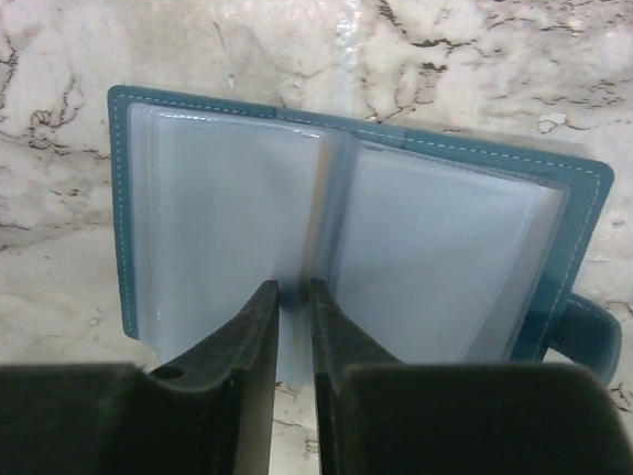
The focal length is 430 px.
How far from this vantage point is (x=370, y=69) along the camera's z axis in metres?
0.13

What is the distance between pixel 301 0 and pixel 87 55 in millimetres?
77

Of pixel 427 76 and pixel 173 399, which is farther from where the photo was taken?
pixel 427 76

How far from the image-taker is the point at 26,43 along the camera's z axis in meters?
0.15

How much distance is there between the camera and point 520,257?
132 millimetres

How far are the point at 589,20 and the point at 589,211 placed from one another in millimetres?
53

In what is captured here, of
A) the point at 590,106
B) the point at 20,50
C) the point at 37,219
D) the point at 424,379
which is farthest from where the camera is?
the point at 37,219

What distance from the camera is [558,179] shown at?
12.7cm

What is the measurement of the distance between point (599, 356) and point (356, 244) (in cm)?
7.9

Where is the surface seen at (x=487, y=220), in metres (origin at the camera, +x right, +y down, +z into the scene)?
(0.051, -0.005, 0.130)

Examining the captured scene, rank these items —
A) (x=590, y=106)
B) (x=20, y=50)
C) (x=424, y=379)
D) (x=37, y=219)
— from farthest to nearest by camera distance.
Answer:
1. (x=37, y=219)
2. (x=20, y=50)
3. (x=590, y=106)
4. (x=424, y=379)

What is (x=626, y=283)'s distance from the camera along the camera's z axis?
0.453 ft

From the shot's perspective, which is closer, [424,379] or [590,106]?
[424,379]

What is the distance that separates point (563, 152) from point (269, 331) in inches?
3.94

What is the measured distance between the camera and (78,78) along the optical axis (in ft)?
0.49

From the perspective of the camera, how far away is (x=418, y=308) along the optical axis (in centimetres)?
14.4

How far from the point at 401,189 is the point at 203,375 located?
85 millimetres

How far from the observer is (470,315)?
5.56 inches

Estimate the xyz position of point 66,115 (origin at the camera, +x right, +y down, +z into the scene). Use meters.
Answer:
(-0.092, -0.045, 0.157)

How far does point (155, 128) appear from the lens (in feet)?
0.46

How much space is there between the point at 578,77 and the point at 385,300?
0.09m

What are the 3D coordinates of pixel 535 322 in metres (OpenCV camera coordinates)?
(0.071, 0.027, 0.139)
